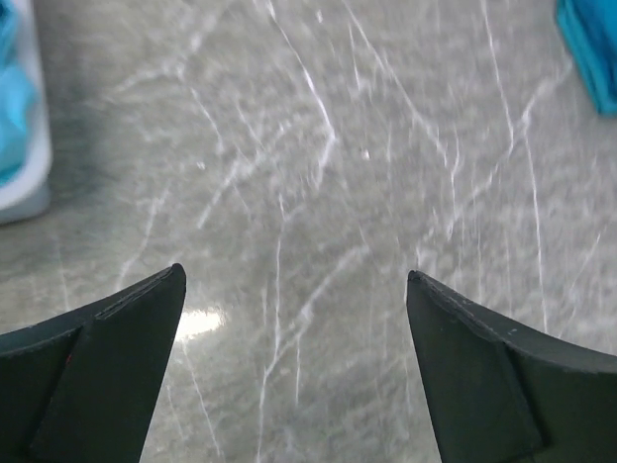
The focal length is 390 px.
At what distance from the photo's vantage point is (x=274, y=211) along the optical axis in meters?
0.390

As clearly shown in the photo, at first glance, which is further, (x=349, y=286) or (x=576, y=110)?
(x=576, y=110)

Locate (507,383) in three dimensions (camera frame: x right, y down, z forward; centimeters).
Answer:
(3.8, 2.9, 7.3)

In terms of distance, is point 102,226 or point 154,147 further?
point 154,147

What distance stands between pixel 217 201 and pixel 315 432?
230 millimetres

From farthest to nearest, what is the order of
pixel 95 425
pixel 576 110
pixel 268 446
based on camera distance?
pixel 576 110 → pixel 268 446 → pixel 95 425

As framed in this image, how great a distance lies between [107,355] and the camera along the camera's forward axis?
9.4 centimetres

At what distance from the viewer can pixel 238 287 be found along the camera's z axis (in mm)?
359

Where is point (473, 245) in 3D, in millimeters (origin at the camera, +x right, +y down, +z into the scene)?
(179, 16, 418)

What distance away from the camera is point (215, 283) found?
35.7cm

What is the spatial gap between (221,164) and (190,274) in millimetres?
117

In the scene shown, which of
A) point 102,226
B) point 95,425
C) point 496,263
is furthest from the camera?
point 496,263

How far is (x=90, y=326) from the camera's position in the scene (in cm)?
8.8

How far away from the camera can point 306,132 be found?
0.427m

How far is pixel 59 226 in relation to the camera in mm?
348

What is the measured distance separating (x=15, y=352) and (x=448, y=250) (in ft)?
1.301

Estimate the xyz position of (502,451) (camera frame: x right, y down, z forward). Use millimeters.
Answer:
(39, 45, 77)

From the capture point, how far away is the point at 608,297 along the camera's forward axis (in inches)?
16.88

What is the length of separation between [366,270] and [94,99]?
32.7cm

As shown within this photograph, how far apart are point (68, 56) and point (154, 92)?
0.313 feet

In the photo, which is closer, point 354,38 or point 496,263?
point 496,263

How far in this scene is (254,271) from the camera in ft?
1.202

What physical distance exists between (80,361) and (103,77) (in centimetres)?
40.7
